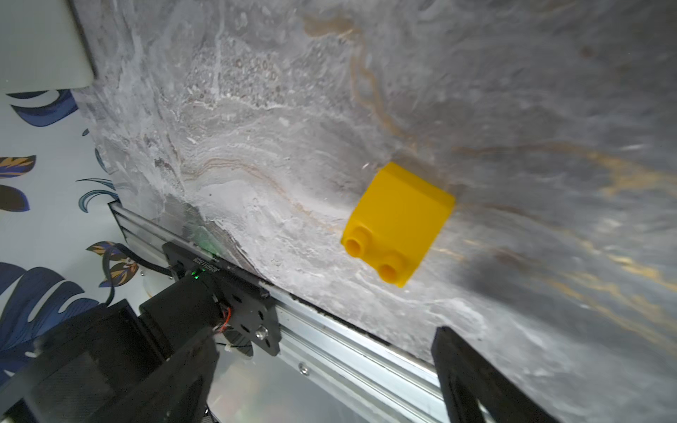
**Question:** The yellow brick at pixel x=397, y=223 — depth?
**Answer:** Its depth is about 9.2 centimetres.

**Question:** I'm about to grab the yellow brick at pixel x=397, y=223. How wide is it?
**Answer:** About 3.1 centimetres.

